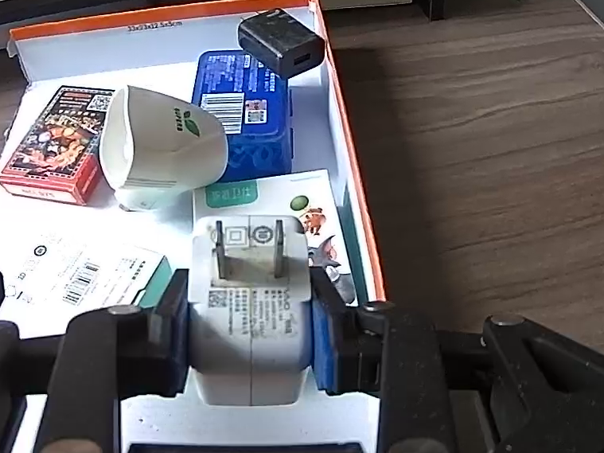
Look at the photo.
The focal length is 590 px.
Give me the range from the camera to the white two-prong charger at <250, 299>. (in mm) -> Roughly 115 mm
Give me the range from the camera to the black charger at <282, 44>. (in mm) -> Roughly 346 mm
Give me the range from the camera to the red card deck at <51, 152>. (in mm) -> Roughly 352 mm
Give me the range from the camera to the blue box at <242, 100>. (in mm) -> Roughly 345 mm
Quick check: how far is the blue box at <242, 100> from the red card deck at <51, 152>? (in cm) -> Roughly 12.2 cm
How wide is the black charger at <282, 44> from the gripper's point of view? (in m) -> Roughly 0.052 m
